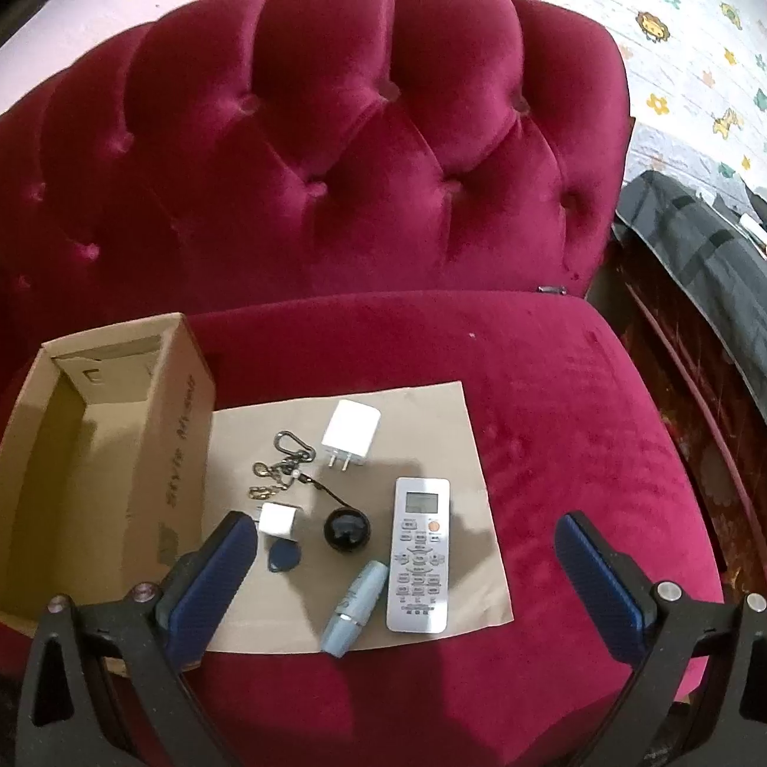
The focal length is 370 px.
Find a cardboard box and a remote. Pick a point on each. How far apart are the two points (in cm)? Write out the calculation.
Cardboard box: pixel (98, 478), depth ≈ 29.1 cm
Remote: pixel (422, 501), depth ≈ 30.6 cm
Offset across the image ≈ 35.7 cm
Depth offset = 30.6 − 29.1 = 1.5 cm
Straight-line distance = √(offset across the image² + depth offset²) = √(35.7² + 1.5²) = 35.7 cm
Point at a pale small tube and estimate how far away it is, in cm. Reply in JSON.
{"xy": [350, 616], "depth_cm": 24.0}
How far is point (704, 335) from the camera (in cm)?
46.6
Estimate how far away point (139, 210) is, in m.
0.332
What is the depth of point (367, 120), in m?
0.334
